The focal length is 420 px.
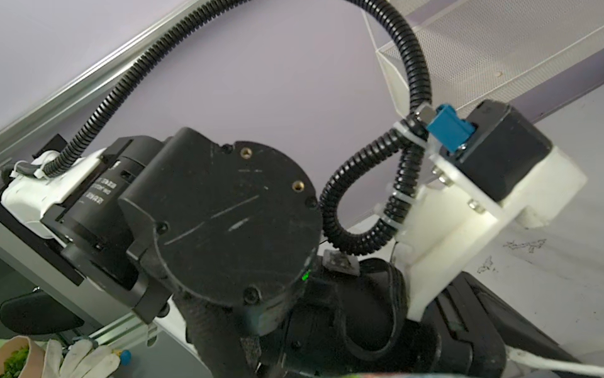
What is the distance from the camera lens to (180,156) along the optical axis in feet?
0.471

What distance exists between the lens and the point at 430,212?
195 millimetres

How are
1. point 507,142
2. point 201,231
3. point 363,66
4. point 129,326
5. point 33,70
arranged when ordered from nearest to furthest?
point 201,231
point 507,142
point 33,70
point 363,66
point 129,326

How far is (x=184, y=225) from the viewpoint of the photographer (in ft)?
0.441

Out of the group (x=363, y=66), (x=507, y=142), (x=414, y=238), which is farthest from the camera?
(x=363, y=66)

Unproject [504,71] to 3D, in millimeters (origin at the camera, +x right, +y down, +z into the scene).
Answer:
(285, -156, 634)

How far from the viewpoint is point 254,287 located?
0.129 meters

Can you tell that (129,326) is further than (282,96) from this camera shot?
Yes

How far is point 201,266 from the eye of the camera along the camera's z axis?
13.0cm

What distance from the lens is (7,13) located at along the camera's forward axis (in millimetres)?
476

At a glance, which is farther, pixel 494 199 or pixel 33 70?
pixel 33 70

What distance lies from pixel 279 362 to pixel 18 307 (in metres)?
1.263

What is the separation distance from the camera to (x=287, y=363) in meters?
0.195

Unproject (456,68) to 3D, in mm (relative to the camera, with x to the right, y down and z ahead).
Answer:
(214, -158, 621)

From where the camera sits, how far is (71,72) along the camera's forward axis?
527 millimetres

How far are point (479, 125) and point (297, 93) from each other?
0.449m

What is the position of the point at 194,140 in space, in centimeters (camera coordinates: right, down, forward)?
(-3.8, -1.6, 14.7)

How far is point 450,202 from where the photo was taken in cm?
18.9

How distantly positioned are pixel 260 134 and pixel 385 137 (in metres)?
0.454

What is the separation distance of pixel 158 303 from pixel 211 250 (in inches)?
3.76

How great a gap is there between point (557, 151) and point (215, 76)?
18.53 inches

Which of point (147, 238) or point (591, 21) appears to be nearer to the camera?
point (147, 238)

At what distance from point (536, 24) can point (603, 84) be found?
174mm
